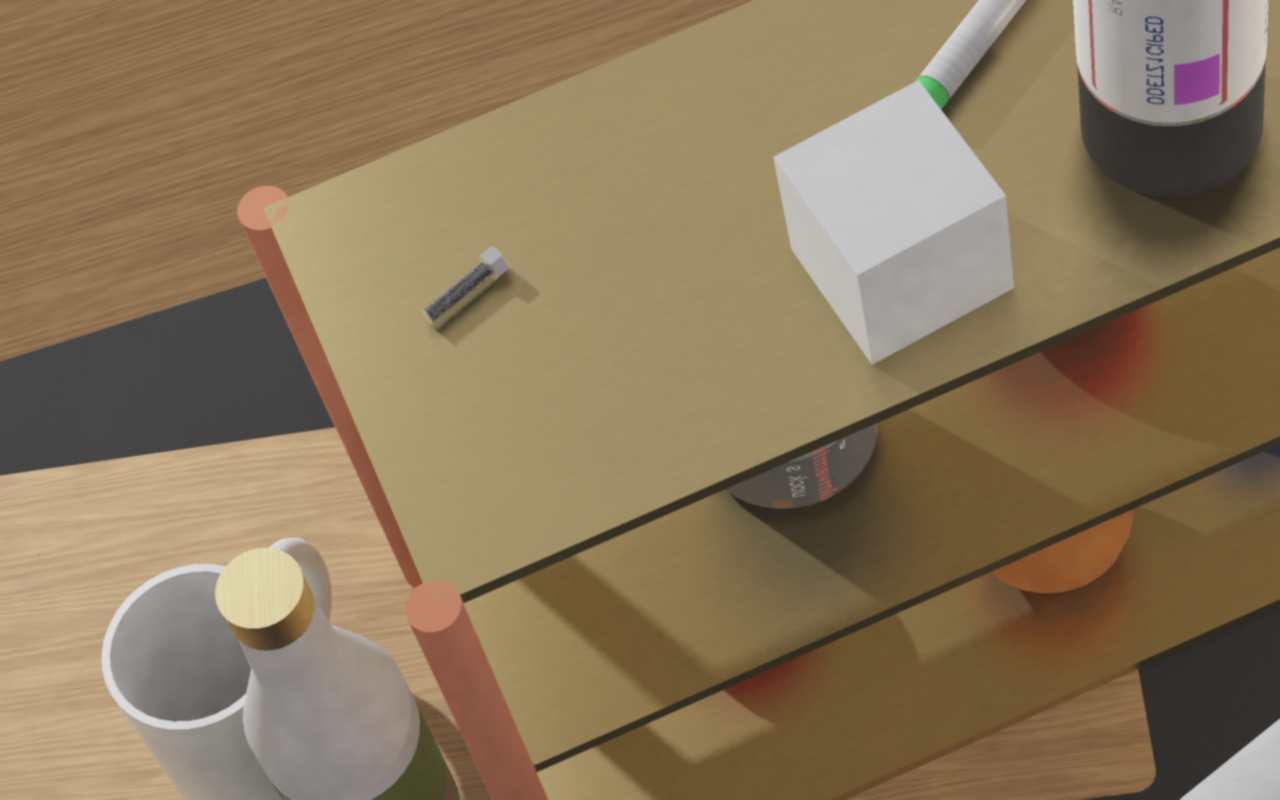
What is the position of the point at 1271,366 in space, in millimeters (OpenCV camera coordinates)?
(229, -12, 1141)

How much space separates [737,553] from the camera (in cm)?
113.5

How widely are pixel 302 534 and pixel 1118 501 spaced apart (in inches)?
14.75

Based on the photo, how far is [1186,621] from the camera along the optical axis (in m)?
1.239

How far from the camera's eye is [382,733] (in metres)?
1.111

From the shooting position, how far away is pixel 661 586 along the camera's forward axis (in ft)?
3.715

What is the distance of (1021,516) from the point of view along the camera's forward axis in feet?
3.691

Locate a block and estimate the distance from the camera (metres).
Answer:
(896,221), 0.975 metres

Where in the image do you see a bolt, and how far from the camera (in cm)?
[467,283], 104.4 cm

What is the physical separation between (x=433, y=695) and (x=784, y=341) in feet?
1.050

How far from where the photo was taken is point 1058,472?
1.132 m

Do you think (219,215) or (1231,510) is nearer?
(1231,510)

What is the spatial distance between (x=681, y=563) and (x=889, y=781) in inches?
6.06

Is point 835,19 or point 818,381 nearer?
point 818,381

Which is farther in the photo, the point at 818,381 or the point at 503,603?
the point at 503,603

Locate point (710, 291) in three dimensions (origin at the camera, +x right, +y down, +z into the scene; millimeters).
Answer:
(23, -36, 1036)

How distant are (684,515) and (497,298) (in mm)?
139

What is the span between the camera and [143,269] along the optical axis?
8.277ft

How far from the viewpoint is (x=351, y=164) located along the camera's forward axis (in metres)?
2.545
